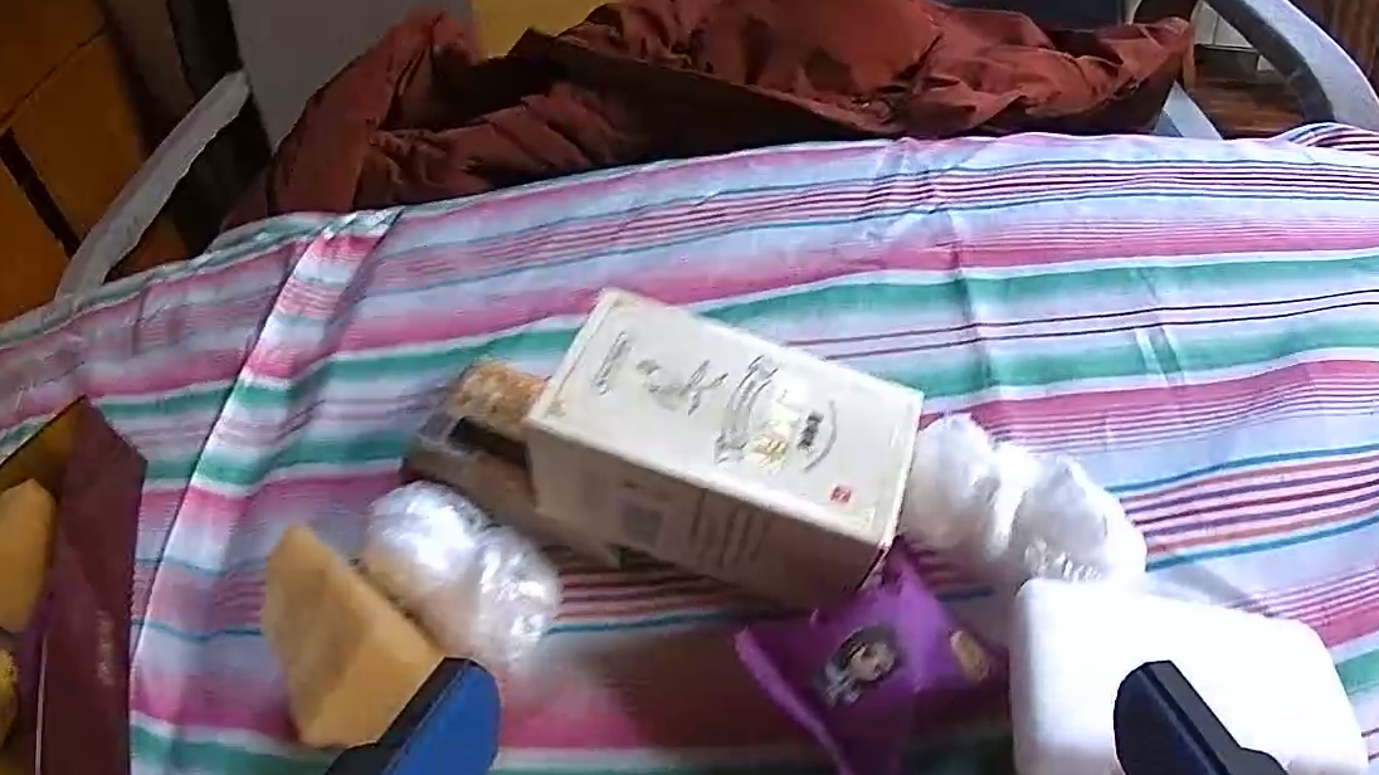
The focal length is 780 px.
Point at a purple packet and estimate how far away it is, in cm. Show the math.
Location: (868, 666)
Endpoints: (803, 727), (949, 615)
Span in pixels = √((949 − 803)² + (727 − 615)²) = 184 px
True span ≈ 4.8 cm
Depth = focal length × true span / span in pixels = 780 × 4.8 / 184 = 20.3 cm
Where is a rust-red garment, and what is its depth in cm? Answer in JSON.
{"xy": [763, 47], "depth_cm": 44.1}
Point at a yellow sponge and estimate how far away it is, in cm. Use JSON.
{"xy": [357, 661], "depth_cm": 16.6}
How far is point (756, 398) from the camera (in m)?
0.205
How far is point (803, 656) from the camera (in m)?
0.193
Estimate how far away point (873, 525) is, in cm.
19.2
